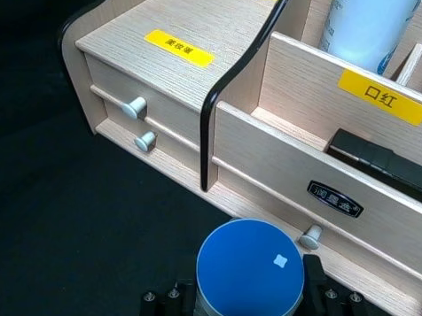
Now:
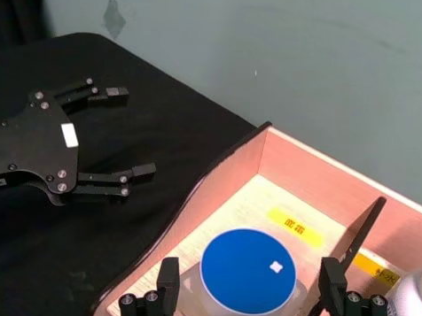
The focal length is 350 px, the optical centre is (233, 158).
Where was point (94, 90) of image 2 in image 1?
out of view
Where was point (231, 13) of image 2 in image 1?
out of view
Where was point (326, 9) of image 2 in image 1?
out of view
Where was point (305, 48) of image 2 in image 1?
out of view
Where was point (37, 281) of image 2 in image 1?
[15, 81]
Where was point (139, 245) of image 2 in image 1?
hidden
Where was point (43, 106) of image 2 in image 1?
out of view
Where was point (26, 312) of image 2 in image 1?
[8, 102]
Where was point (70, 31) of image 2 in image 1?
out of view
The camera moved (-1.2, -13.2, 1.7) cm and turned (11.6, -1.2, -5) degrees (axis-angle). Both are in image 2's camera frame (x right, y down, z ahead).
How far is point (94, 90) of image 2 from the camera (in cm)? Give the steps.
In image 1: out of view, so can't triangulate
Depth: about 28.9 cm
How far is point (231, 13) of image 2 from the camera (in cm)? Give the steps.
In image 1: out of view, so can't triangulate
Depth: about 47.2 cm
